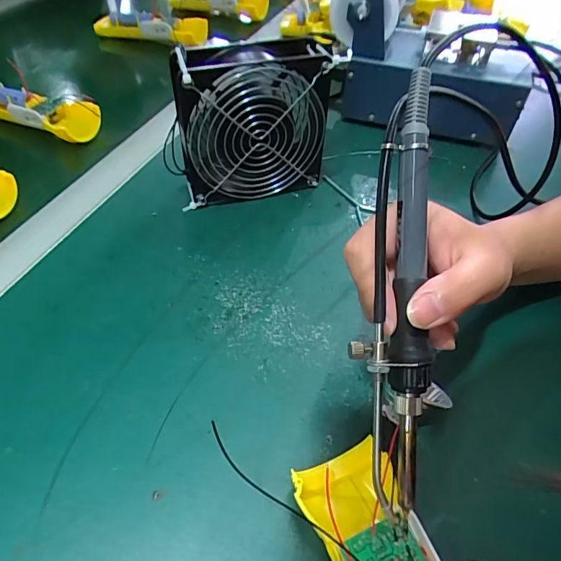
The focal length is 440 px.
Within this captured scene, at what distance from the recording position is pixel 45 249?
35.9 cm

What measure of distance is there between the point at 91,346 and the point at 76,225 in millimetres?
132

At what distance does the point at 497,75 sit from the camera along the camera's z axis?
430mm

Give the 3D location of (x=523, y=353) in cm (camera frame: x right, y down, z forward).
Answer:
(16.8, 5.0, 30.2)

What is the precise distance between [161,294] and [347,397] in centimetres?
15.6

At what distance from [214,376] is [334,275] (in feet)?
0.406

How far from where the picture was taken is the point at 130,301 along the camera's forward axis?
328 millimetres

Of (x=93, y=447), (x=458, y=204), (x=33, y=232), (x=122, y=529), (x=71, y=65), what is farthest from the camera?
(x=71, y=65)

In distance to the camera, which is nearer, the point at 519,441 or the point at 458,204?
the point at 519,441

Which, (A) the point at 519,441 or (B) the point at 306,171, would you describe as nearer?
(A) the point at 519,441

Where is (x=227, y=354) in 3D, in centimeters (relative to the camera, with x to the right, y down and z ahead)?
(-3.6, 5.1, 30.1)

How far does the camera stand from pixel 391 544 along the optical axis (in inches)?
8.14

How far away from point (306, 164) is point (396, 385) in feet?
0.806

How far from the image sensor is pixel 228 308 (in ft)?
1.069

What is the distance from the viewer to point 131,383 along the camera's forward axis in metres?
0.283

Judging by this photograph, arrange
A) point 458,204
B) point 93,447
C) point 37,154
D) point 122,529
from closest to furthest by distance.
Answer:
point 122,529 < point 93,447 < point 458,204 < point 37,154

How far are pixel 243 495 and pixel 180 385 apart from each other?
7.8cm

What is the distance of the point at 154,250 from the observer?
14.23 inches

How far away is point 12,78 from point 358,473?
0.980 meters

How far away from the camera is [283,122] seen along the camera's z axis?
0.354 meters

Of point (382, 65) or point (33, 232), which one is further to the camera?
point (382, 65)

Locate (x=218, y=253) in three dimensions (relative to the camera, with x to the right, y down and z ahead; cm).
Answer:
(-5.1, -2.2, 36.0)

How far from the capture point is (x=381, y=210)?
198 mm
